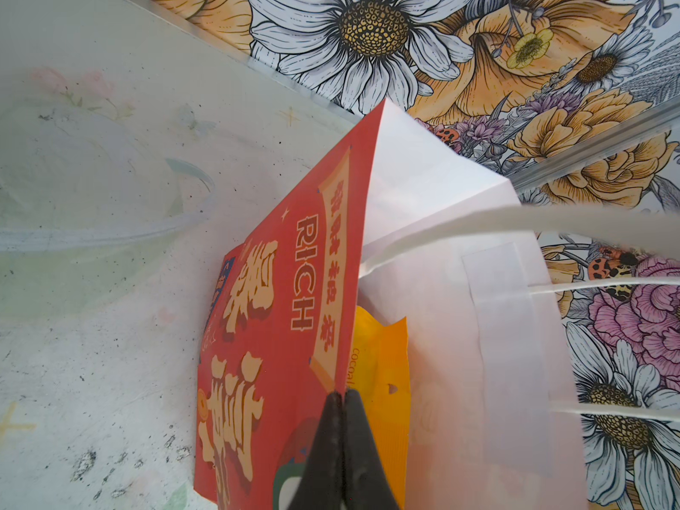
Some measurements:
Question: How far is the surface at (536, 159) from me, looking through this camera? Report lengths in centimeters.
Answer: 70.8 cm.

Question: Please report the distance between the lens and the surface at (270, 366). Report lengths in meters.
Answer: Approximately 0.139 m.

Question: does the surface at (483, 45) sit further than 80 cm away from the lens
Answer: no

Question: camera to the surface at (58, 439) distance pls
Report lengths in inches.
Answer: Its depth is about 9.1 in.

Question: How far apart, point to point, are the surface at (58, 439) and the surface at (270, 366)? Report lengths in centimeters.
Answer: About 22.2 cm apart.

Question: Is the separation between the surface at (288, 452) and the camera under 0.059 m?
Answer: no

